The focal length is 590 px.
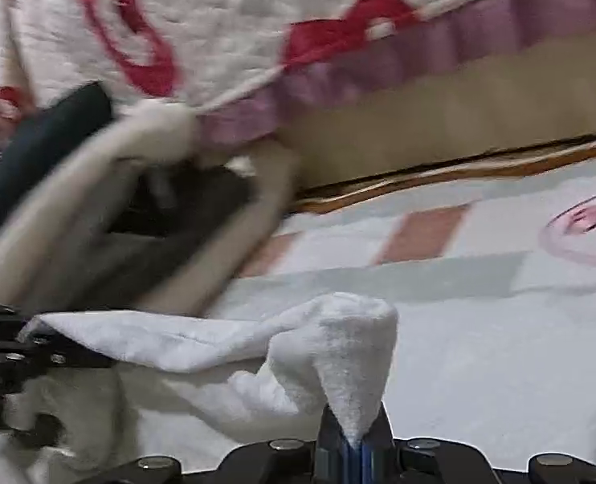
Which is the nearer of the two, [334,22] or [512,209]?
[512,209]

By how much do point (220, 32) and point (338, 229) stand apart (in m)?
0.23

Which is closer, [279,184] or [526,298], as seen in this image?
[526,298]

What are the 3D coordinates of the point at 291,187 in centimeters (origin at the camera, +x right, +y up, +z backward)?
(-0.8, 6.1, -67.0)

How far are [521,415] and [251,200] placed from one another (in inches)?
17.08

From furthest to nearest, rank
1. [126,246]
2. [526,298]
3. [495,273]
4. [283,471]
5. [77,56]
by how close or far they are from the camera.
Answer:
[77,56], [126,246], [495,273], [526,298], [283,471]

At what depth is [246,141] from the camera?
0.61 metres

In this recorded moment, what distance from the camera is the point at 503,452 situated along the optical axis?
0.779 feet

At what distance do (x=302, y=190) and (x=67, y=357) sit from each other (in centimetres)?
42.4

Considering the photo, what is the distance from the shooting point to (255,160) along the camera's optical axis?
64.9cm

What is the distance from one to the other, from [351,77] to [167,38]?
0.712 ft

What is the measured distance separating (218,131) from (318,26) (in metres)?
0.18

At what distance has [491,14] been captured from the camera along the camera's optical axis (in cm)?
39.8

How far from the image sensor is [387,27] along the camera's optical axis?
463 millimetres

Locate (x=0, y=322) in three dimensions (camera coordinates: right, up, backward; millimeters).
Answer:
(-180, -45, -326)

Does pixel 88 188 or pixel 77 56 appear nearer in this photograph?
pixel 88 188

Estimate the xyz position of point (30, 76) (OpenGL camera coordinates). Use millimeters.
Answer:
(-442, 275, -889)

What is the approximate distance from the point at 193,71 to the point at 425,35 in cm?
25.8

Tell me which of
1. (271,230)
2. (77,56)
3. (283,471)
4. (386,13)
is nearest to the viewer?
(283,471)

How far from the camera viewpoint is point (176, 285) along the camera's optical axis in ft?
1.87

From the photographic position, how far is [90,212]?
20.52 inches

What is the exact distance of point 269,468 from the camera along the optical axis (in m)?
0.09

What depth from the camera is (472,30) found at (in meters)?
0.42
